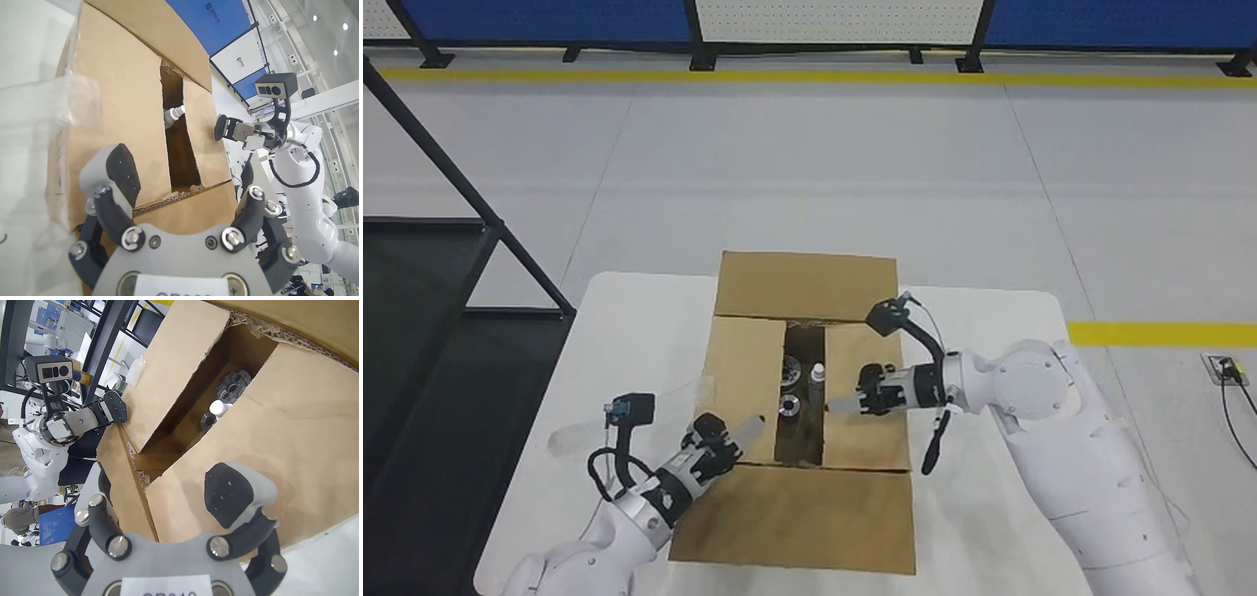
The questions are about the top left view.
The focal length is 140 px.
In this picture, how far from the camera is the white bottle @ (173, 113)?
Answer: 10.3 inches or so.
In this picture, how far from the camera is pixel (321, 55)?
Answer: 156.5 inches or so.
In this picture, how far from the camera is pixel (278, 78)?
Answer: 8.7 inches or so.
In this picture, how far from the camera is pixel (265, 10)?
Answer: 150.7 inches or so.
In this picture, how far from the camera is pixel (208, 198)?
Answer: 9.0 inches or so.
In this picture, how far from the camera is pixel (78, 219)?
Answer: 3.6 inches or so.
